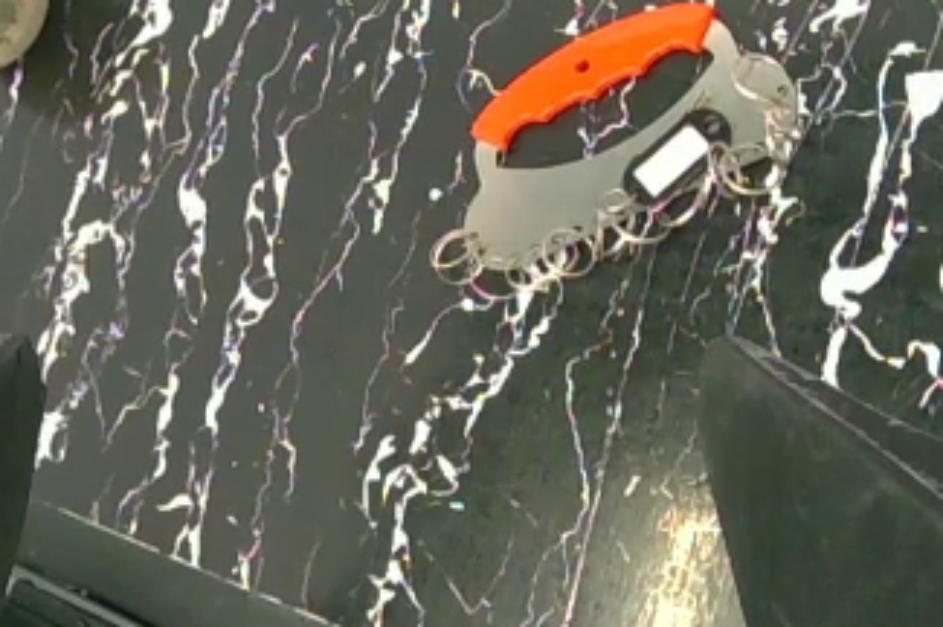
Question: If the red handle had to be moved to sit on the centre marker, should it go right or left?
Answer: Left.

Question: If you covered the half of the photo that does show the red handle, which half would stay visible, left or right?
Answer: Left.

